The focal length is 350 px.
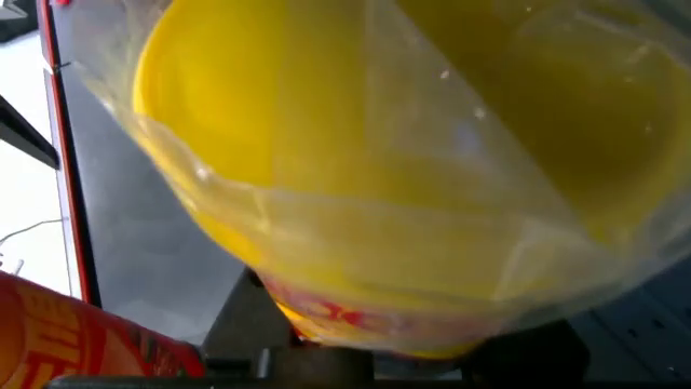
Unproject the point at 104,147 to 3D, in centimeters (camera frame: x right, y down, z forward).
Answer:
(-23.2, -4.7, 34.5)

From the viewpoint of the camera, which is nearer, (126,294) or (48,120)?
(126,294)

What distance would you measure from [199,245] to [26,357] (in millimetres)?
149

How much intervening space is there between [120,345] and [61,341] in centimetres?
3.0

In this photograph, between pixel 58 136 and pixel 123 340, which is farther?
pixel 58 136

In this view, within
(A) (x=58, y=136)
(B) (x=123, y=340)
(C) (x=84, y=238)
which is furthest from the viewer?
(A) (x=58, y=136)

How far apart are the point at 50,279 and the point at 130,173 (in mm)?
103

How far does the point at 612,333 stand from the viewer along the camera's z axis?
0.689 feet

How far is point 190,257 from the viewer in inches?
10.56

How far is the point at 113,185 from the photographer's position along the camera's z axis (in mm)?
316

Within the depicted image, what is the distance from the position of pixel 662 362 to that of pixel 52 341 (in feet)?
0.961

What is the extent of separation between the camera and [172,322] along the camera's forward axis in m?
0.241

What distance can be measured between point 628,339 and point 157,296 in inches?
11.85

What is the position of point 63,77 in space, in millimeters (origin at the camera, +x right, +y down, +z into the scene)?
(-330, -140, 419)

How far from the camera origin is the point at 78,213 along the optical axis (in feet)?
0.996

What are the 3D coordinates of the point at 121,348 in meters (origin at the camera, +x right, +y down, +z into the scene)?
(-0.103, 0.071, 0.165)

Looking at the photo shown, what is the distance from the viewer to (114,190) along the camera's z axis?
1.026 feet

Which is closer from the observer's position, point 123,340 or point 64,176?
point 123,340

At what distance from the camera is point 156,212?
0.295 meters

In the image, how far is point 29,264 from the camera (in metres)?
0.291

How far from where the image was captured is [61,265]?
28.2 centimetres

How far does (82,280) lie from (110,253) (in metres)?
0.026

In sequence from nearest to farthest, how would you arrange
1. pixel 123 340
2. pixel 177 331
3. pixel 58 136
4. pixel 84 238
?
pixel 123 340 < pixel 177 331 < pixel 84 238 < pixel 58 136
